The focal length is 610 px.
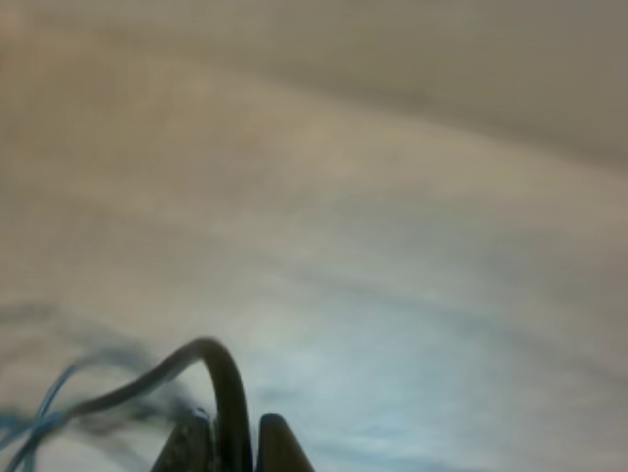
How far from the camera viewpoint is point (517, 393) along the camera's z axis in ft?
1.423

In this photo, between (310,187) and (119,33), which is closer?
(310,187)

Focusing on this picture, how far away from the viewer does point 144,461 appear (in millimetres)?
404

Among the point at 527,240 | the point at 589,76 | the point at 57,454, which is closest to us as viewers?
the point at 57,454

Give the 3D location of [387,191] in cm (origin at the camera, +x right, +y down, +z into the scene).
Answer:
(5.6, -3.5, 48.7)

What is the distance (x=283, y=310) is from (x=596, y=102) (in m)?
0.274

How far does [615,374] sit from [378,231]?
18.8cm

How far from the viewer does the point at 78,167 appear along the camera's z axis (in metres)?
0.483

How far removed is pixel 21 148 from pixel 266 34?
0.225 meters

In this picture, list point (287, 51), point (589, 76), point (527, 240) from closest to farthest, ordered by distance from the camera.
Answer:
point (589, 76) < point (527, 240) < point (287, 51)

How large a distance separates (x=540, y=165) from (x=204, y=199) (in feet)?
0.873

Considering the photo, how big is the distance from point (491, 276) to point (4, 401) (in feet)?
1.182

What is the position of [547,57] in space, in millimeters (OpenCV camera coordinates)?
(161, -124, 439)

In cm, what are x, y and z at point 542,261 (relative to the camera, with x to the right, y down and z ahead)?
(16.7, 1.8, 47.1)

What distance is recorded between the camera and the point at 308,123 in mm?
506

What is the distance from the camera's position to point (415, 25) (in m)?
0.444

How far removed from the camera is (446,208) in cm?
48.3

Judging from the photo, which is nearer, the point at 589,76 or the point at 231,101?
the point at 589,76

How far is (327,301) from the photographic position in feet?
1.481

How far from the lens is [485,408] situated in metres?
0.429

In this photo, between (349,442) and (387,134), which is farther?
(387,134)

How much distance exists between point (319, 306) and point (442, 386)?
0.099m

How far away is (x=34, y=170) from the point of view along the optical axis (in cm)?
47.9
